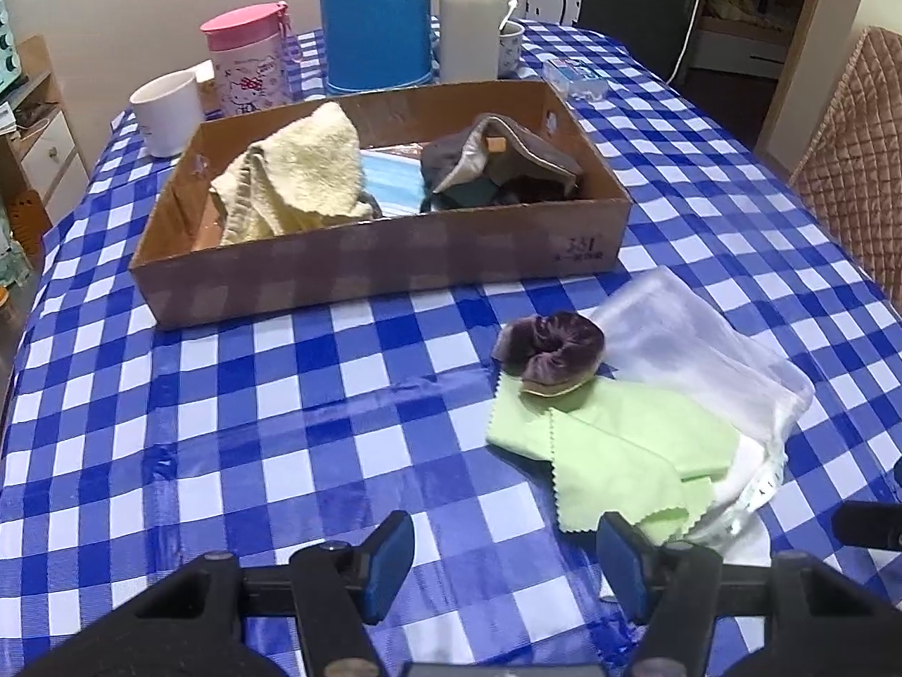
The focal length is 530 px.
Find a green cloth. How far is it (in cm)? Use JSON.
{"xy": [639, 451], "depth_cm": 25.0}
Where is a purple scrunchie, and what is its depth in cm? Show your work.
Location: (554, 352)
Edge pixels: (518, 320), (588, 378)
Size in pixels = √((588 - 518)² + (378 - 320)²) = 91 px
Actual size ≈ 5.3 cm
Distance = focal length × actual size / size in pixels = 530 × 5.3 / 91 = 30.9 cm
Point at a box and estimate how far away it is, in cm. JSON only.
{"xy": [190, 279], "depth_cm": 29.1}
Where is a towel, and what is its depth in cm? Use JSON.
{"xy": [295, 181], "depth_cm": 33.0}
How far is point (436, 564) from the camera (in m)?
0.252
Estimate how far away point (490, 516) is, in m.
0.269
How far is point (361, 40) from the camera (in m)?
0.454
